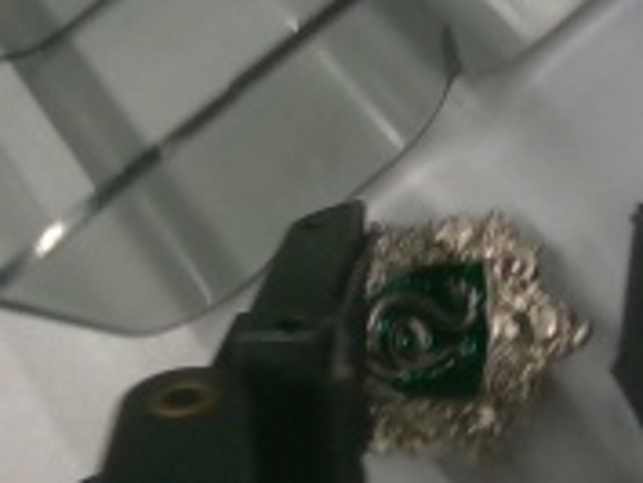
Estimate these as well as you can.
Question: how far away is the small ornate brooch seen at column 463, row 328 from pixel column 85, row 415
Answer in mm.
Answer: about 63 mm

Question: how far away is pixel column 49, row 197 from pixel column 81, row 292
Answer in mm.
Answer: about 49 mm

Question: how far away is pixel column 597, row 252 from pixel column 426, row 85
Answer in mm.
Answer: about 36 mm

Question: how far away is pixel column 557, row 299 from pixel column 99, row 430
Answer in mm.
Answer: about 74 mm

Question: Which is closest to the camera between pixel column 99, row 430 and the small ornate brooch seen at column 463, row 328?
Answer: the small ornate brooch seen at column 463, row 328

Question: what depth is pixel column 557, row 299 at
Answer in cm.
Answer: about 11.2 cm

